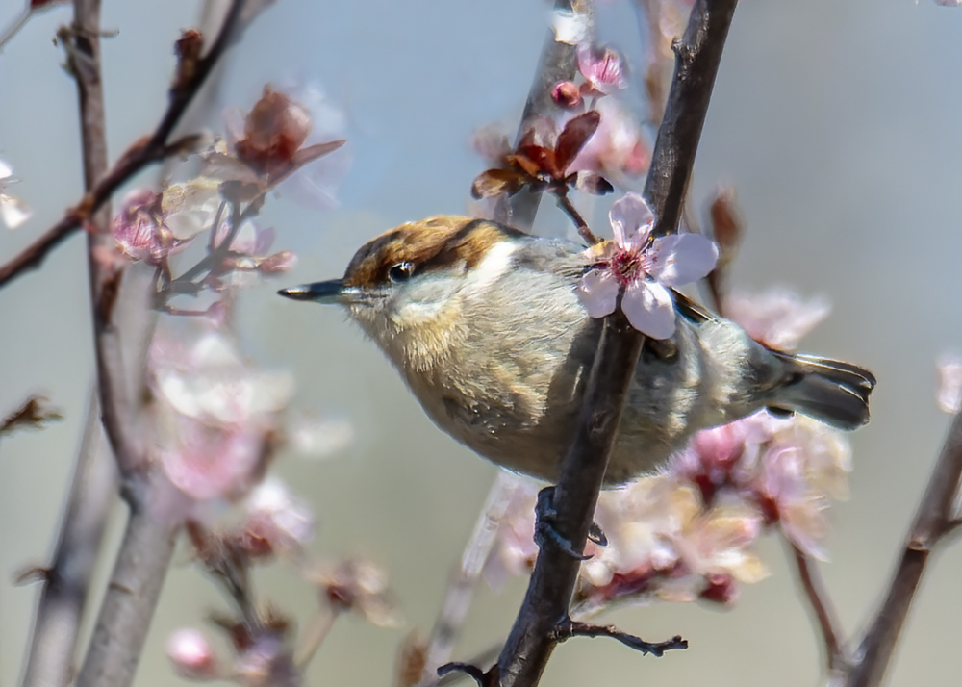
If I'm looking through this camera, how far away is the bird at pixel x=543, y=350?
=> 0.232 m
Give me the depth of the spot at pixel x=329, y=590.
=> 0.242 m
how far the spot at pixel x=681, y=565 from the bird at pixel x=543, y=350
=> 0.044 m
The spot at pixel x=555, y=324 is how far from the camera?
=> 0.232 m
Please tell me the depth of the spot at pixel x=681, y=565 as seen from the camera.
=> 0.241 m
